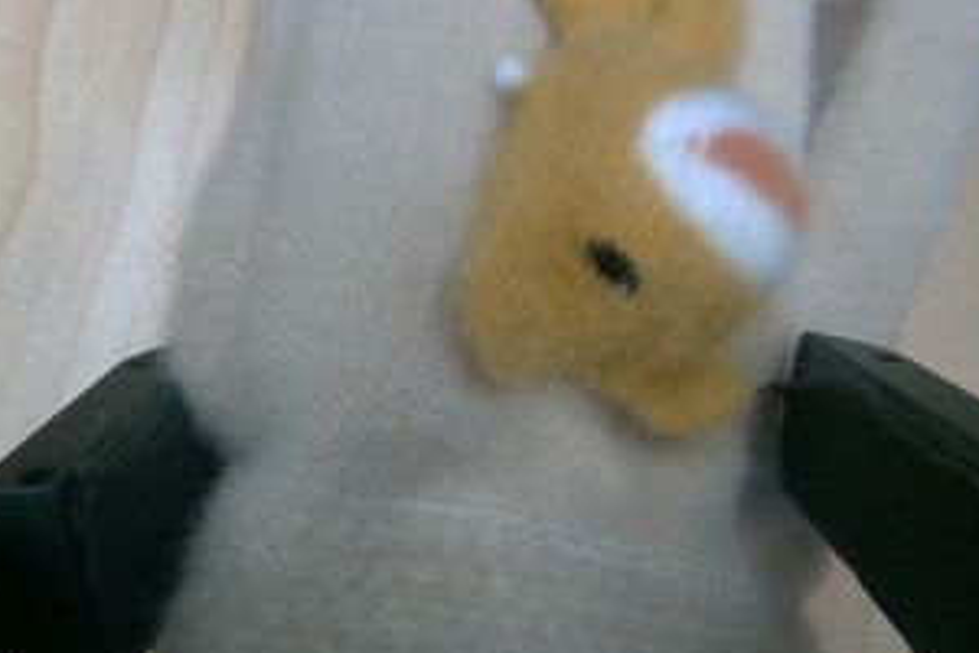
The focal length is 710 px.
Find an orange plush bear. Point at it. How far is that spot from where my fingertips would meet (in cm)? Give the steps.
Where the fingertips would meet: pixel (488, 358), depth ≈ 10.8 cm
Orange plush bear: pixel (631, 253), depth ≈ 6.5 cm
Forward = object depth - fingertip depth = 6.5 - 10.8 = -4.3 cm
Right of the fingertips ≈ 1.1 cm
Down from the fingertips ≈ -0.8 cm
Total distance = √(forward² + right² + down²) = √((-4.3)² + 1.1² + (-0.8)²) = 4.5 cm
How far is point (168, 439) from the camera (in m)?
0.078
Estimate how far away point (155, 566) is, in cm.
7.5
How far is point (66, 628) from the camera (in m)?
0.066
